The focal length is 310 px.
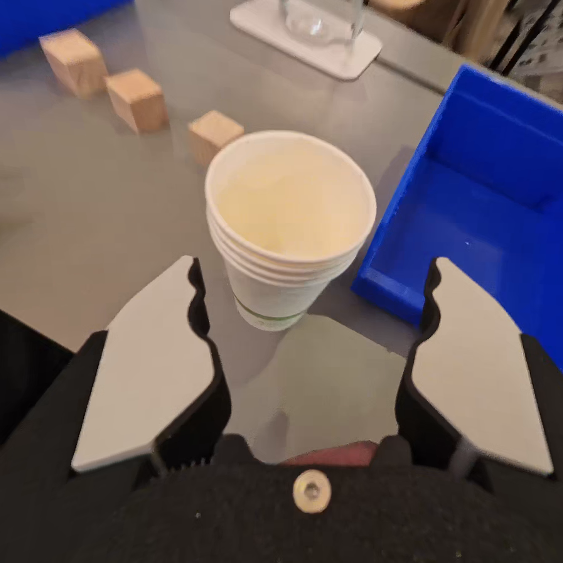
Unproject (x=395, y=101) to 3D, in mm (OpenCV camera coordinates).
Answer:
(179, -277, 456)

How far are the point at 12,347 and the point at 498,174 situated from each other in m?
0.64

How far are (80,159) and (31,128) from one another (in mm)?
62

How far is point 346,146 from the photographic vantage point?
0.39m

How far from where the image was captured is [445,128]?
37.6 cm

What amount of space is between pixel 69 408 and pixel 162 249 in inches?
9.20

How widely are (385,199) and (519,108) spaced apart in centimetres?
18.3

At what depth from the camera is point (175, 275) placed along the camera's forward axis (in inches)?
4.44

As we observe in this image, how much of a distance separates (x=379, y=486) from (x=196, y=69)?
50.2cm

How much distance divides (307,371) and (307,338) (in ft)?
0.09

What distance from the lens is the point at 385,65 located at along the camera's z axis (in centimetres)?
50.6

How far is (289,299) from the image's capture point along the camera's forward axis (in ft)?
0.62

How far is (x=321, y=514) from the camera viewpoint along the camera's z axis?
1.86 inches

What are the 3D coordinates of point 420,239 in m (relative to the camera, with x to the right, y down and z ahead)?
(0.157, -0.046, 0.328)

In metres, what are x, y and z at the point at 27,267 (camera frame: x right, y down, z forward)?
(-0.196, -0.012, 0.270)

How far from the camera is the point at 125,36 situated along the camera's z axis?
1.420 ft

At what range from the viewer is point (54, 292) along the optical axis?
10.33 inches

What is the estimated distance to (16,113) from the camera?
34.4 centimetres
